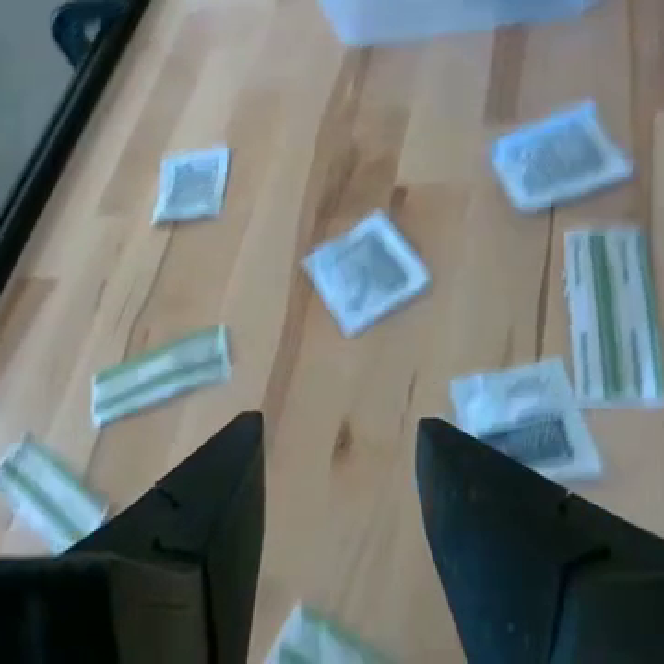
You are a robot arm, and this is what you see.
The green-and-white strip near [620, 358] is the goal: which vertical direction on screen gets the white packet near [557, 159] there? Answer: Down
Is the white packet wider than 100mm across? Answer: No
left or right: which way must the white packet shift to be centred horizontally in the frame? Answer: Left
